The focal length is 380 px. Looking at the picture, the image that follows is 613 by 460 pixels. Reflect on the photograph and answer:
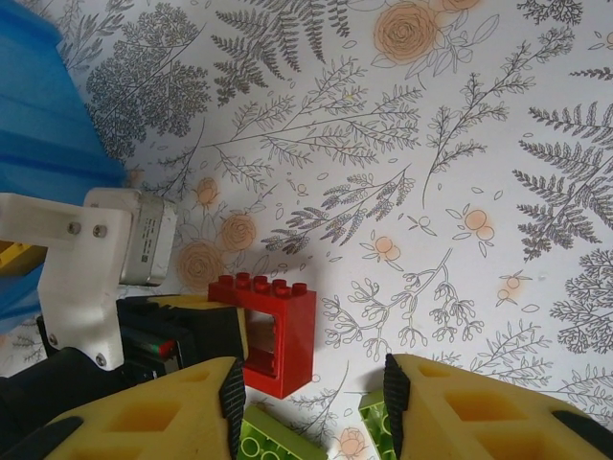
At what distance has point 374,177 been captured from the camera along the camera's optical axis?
0.246 metres

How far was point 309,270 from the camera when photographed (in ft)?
0.843

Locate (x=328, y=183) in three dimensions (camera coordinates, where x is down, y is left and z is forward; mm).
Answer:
(-31, -13, 254)

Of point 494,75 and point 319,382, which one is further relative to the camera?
point 319,382

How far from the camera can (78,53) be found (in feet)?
1.018

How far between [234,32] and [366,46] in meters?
0.099

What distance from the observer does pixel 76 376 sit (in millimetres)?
155

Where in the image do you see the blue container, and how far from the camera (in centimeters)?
(38, 115), 25.0 centimeters

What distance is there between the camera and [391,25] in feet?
0.796

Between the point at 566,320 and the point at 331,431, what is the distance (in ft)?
0.536

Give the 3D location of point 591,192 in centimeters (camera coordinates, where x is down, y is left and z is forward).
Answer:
(-2.2, -16.2, 21.2)

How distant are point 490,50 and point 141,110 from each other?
25.4 cm

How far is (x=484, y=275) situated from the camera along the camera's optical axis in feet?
0.747

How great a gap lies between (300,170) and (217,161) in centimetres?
6.4

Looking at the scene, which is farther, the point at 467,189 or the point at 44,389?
the point at 467,189

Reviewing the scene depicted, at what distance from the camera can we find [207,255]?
0.912ft

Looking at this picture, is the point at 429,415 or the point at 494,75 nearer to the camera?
the point at 429,415

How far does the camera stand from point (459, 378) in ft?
0.246
